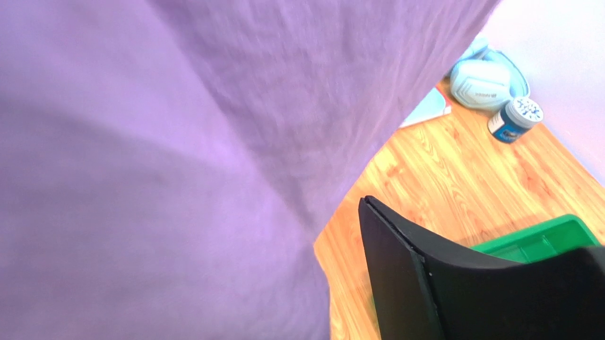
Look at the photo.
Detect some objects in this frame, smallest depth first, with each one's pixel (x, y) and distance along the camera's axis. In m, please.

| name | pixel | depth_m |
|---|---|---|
| green plastic tray | [553, 237] | 0.499 |
| blue jar | [521, 114] | 0.565 |

